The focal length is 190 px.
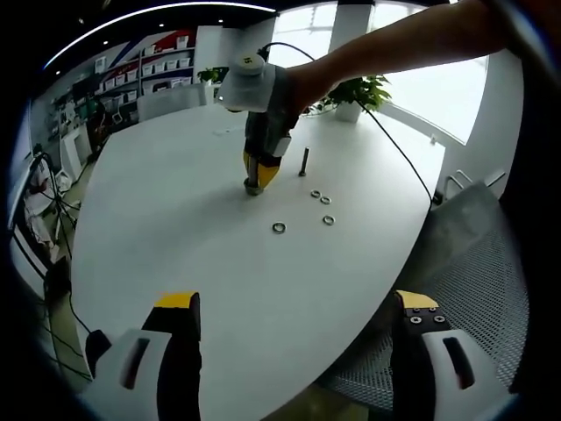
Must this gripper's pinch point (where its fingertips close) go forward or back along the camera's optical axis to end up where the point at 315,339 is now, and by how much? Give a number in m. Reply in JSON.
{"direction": "forward", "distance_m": 0.039}

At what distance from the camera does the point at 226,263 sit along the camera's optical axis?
207mm

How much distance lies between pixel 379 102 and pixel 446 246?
2.911 feet

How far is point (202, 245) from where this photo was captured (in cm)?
22.0

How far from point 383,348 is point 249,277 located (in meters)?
0.174

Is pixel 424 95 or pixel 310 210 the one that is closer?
pixel 310 210

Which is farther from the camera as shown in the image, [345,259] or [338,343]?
[345,259]

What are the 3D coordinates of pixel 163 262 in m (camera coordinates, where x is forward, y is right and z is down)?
(0.188, -0.161, 0.060)

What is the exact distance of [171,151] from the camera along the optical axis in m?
0.405

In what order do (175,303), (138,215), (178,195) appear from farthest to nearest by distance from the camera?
(178,195)
(138,215)
(175,303)

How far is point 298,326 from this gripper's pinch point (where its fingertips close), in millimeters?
73

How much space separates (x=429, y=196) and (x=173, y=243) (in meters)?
0.581

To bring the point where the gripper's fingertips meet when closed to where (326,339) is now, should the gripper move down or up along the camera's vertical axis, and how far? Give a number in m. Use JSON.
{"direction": "down", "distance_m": 0.068}

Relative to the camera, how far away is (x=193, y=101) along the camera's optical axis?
0.824 metres

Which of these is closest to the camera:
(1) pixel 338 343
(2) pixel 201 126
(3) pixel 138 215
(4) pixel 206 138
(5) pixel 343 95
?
(1) pixel 338 343

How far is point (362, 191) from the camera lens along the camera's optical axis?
14.26 inches

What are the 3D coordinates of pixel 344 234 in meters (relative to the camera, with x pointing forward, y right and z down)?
(0.267, 0.079, 0.029)

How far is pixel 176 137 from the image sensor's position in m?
0.483

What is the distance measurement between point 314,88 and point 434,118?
8.182 ft

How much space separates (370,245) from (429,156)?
88.6 centimetres

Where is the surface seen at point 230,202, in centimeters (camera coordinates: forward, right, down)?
(28.6, -9.6, -2.1)

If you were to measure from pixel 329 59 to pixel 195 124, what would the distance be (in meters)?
0.609

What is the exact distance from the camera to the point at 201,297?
0.170m

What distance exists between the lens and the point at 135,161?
0.358 metres

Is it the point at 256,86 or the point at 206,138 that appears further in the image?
the point at 206,138

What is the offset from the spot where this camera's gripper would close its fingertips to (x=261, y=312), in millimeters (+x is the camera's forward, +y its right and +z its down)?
(55, -33, 42)

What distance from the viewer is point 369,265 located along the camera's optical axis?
23.1 centimetres
